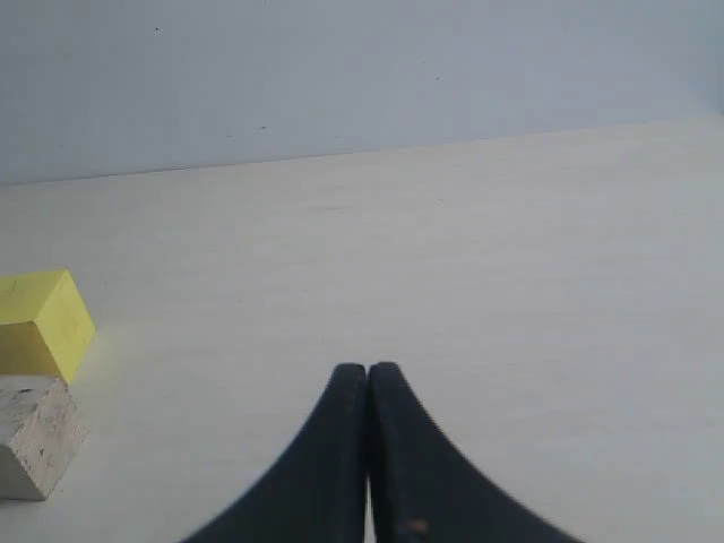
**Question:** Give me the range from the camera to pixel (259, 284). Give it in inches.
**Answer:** 18.5 in

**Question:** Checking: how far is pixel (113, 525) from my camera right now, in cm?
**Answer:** 29.9 cm

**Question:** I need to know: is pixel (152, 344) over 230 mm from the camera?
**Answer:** Yes

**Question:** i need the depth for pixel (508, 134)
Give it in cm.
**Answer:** 68.1 cm

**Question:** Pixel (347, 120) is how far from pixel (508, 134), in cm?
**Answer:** 19.7 cm

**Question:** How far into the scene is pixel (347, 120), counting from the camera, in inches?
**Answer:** 26.1 in

